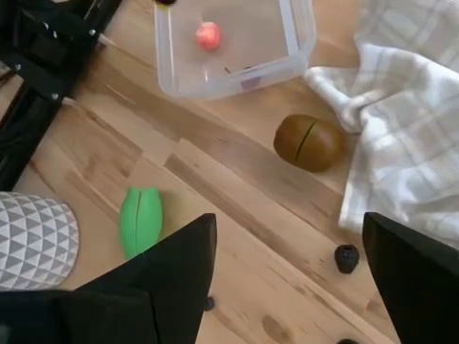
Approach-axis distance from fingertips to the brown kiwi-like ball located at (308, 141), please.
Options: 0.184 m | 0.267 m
0.184 m
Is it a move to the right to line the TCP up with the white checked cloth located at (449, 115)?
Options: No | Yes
Yes
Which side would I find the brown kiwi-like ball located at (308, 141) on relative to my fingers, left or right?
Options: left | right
right
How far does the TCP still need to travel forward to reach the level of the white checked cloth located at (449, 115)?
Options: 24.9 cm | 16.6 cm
16.6 cm
